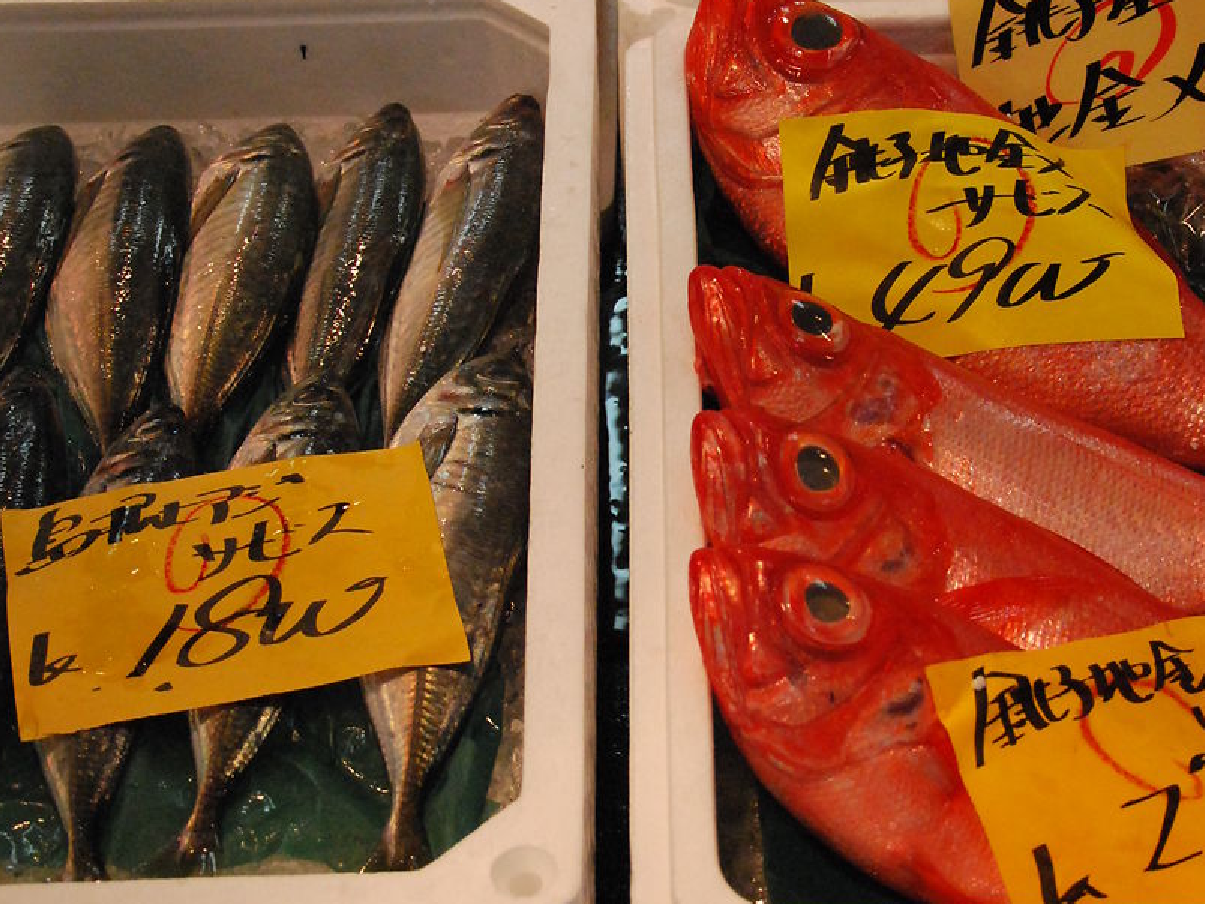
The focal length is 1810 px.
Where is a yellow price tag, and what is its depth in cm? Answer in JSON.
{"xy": [225, 587], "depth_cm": 75.1}
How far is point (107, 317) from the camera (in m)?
0.912
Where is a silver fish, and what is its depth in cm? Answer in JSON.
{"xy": [479, 574], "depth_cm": 78.5}
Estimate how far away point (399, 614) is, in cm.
74.9
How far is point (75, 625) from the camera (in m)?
0.752
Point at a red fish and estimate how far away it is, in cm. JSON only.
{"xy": [902, 532], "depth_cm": 71.9}
